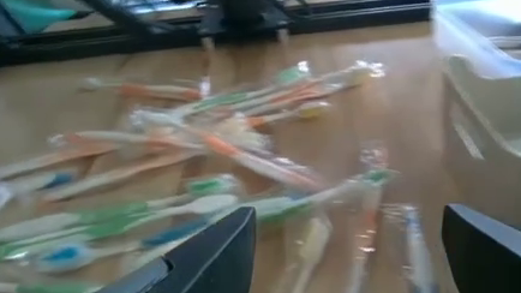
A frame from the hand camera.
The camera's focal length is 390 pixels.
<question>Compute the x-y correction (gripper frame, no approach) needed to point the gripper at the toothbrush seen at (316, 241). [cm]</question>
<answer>Aligning the claw with the toothbrush seen at (316, 241) in the end effector's frame takes 1.3 centimeters left and 9.0 centimeters down.</answer>
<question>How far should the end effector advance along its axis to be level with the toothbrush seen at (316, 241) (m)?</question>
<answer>Measured along the approach axis, the fingertips are short of the toothbrush seen at (316, 241) by 0.124 meters.</answer>
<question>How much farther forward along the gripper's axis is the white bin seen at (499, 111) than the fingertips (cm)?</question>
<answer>For the fingertips to be even with the white bin seen at (499, 111), the arm must advance 22.6 centimeters.</answer>
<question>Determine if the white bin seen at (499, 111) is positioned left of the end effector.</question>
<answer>nope</answer>
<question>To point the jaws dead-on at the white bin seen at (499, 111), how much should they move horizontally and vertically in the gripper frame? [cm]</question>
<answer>To line the gripper up with the white bin seen at (499, 111) in its own frame, it should move 14.2 centimeters right and 2.8 centimeters down.</answer>
